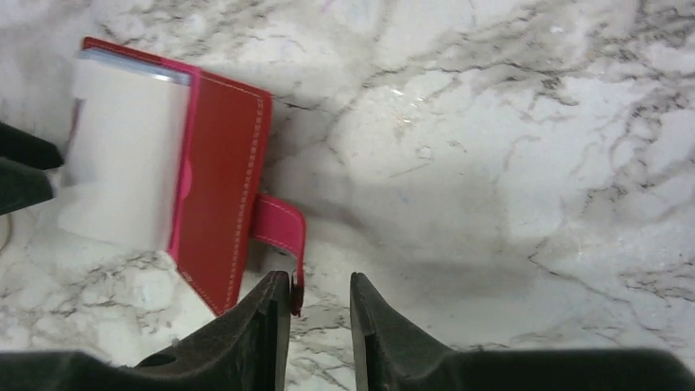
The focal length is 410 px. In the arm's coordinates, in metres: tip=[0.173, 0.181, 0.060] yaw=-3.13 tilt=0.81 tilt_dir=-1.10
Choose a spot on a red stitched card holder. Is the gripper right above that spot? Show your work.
Red stitched card holder: at (223, 213)
Where the gripper would land: (364, 254)
Gap right in the picture ≈ -0.063 m
Gap up in the picture ≈ 0.019 m
Picture right, in the arm's axes = (cos(yaw), sin(yaw)) = (cos(-3.13), sin(-3.13)) = (-1.000, -0.012)
Picture up, in the arm's axes = (-sin(yaw), cos(yaw)) = (0.012, -1.000)
Move = gap right * picture right + gap up * picture up = -0.063 * (-1.000, -0.012) + 0.019 * (0.012, -1.000) = (0.063, -0.018) m
New position = tip + move = (0.173, 0.181) + (0.063, -0.018) = (0.236, 0.163) m
Distance to move = sqrt(0.063^2 + (-0.018)^2) = 0.066 m
Lined up (within 0.02 m)? 0.066 >= 0.02, so no
